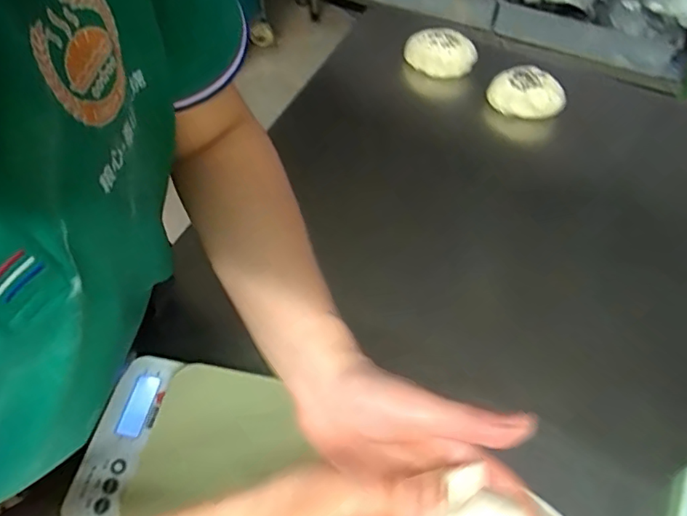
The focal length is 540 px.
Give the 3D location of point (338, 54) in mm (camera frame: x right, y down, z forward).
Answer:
(-20, -828, 2204)

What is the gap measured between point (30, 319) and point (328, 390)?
0.506ft

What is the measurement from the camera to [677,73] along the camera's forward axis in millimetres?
1805

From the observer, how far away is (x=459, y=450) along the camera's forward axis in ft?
0.941

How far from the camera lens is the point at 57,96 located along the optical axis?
21.6 cm

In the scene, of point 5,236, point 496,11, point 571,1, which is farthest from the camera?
point 496,11

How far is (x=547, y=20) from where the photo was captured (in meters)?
1.744

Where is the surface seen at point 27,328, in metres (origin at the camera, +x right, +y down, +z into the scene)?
(-0.139, 0.031, 0.239)

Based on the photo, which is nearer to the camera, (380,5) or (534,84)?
(534,84)

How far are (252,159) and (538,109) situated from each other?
441 mm

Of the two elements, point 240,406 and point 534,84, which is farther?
point 534,84

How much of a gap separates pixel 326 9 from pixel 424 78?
1.593 m

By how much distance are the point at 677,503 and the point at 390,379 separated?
0.977ft

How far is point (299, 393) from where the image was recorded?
0.318 m

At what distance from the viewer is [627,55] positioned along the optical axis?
1837 millimetres

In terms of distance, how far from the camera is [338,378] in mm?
308

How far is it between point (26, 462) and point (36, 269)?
0.597 ft

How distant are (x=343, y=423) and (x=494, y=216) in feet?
4.569

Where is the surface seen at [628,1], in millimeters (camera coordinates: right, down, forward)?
(913, -821, 1724)

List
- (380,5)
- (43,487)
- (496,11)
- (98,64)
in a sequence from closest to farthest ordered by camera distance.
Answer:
(98,64)
(43,487)
(496,11)
(380,5)

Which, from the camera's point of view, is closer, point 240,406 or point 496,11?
point 240,406

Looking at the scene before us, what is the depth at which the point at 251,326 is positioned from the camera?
353 mm

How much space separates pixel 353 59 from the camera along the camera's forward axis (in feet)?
7.179
